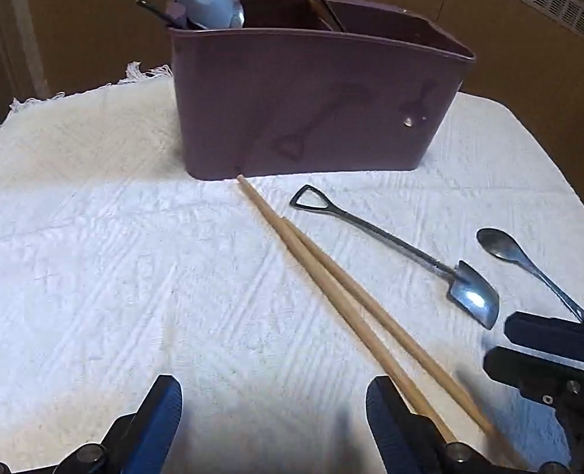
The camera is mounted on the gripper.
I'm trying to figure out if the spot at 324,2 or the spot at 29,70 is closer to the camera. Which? spot at 324,2
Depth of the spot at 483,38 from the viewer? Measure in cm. 57.9
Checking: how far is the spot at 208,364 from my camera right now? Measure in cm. 15.6
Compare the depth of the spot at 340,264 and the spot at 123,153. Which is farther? spot at 123,153
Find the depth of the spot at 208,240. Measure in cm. 19.9
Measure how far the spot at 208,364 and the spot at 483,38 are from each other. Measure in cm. 77.0
